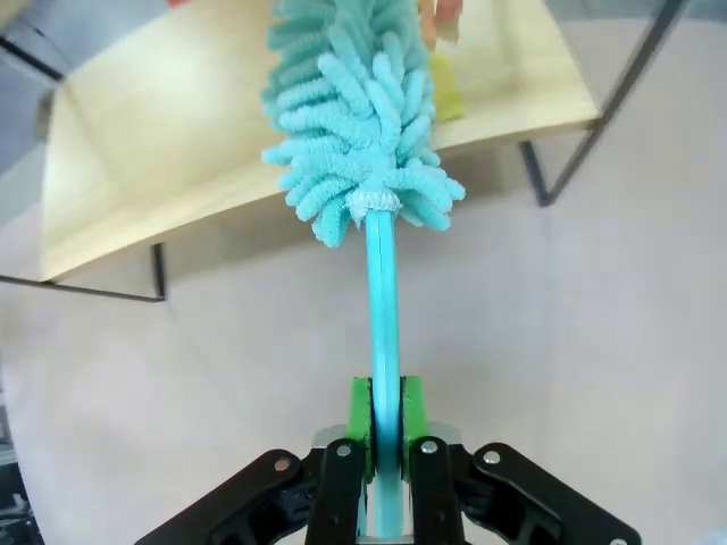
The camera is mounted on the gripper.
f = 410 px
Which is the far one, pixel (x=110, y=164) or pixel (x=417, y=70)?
Pixel (x=110, y=164).
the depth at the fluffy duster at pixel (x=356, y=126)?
About 0.141 metres.
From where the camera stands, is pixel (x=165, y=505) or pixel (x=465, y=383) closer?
Pixel (x=465, y=383).
